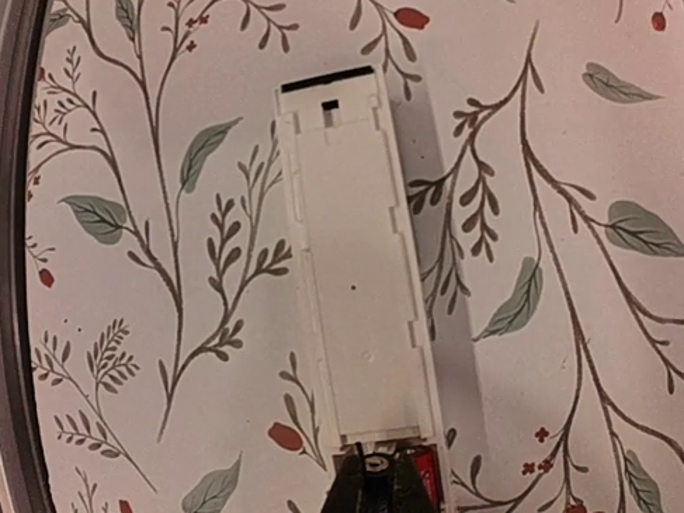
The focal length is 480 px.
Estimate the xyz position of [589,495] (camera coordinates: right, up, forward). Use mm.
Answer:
(70, -70, 114)

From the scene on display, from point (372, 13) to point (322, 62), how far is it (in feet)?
0.077

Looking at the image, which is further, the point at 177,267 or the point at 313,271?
the point at 177,267

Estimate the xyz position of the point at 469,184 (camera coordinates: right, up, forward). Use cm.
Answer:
(3.5, 2.0, 12.9)

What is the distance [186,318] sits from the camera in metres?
0.142

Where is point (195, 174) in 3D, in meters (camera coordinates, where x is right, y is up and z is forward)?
(-0.046, 0.025, 0.145)

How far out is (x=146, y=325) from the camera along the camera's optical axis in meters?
0.144

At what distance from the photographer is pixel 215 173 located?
144 millimetres

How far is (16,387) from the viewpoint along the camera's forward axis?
0.162 meters

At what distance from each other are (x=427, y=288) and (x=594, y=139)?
0.066 m

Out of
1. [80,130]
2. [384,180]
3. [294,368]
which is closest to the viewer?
[384,180]

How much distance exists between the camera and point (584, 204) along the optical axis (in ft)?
0.400

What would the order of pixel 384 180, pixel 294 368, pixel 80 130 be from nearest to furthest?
pixel 384 180 < pixel 294 368 < pixel 80 130

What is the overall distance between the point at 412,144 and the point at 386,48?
0.033 metres

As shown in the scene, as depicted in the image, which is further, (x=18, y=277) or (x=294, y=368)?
(x=18, y=277)

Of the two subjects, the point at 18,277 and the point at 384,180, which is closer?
the point at 384,180

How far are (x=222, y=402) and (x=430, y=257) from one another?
7.5cm

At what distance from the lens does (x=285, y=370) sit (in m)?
0.134

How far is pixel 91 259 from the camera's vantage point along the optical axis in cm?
15.1

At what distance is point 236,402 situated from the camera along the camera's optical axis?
13.6 centimetres

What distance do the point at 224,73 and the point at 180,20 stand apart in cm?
3.3

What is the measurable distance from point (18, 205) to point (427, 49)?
167 millimetres

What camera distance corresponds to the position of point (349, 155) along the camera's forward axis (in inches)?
4.39
